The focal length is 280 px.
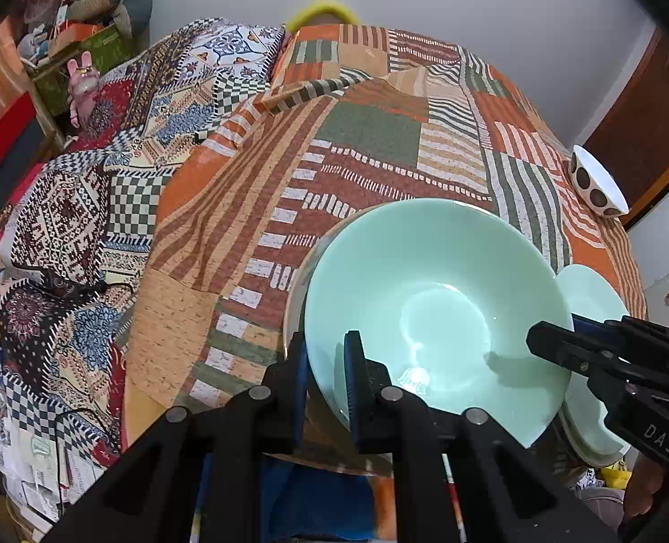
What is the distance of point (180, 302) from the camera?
17.9 centimetres

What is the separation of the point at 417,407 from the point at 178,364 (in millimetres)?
151

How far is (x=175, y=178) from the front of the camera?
28.2cm

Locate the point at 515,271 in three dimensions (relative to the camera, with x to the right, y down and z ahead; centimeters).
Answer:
(11.2, 0.0, 14.5)

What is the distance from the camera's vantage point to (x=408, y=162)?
0.258m

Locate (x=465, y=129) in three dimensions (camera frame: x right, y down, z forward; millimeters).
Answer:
(178, -191, 309)

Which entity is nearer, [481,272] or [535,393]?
[535,393]

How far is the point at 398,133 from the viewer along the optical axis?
281 millimetres

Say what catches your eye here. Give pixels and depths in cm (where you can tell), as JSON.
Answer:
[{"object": "patterned quilt", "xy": [82, 231]}, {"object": "bed", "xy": [375, 159], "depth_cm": 25.3}, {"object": "green bowl", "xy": [438, 312], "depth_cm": 16.2}, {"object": "plate", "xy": [591, 294]}]

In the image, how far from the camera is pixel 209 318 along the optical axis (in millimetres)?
170

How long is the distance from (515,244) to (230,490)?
177mm

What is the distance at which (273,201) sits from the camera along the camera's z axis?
220 millimetres

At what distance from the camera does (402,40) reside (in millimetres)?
499

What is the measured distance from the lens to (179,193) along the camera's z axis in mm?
266

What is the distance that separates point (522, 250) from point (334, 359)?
5.01 inches

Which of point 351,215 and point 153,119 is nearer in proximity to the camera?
point 351,215

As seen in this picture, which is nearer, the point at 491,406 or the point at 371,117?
the point at 491,406

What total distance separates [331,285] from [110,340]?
27.9cm
